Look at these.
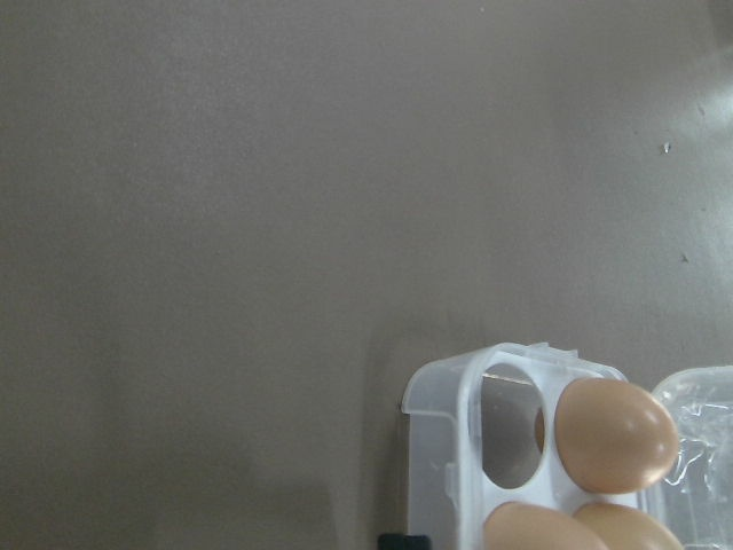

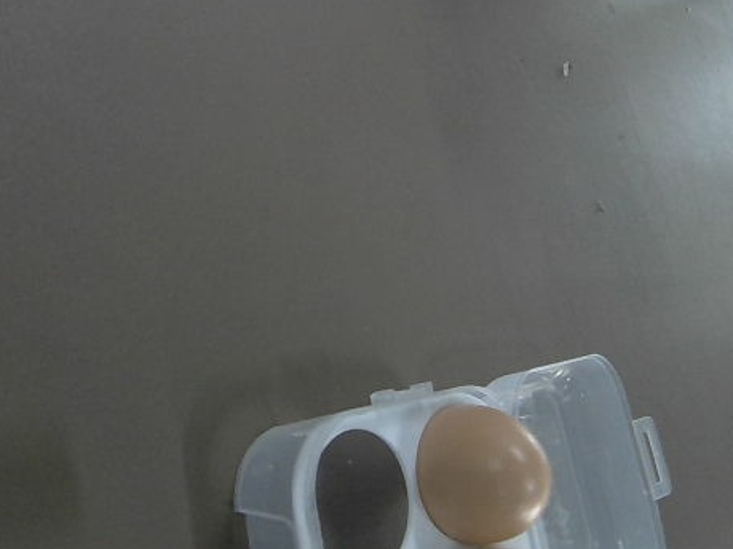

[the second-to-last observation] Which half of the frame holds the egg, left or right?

right

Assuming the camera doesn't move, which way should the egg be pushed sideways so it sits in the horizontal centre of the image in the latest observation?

left

